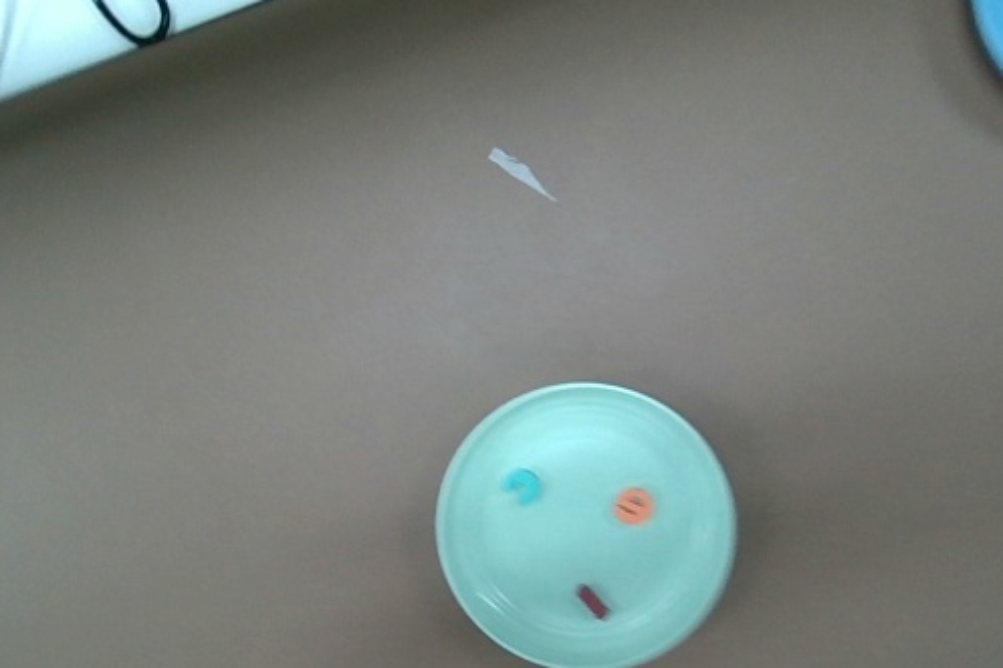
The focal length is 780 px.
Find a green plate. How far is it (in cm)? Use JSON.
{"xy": [543, 513], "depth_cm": 54.2}
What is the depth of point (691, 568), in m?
0.534
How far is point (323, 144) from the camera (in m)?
0.534
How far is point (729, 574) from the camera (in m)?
0.548
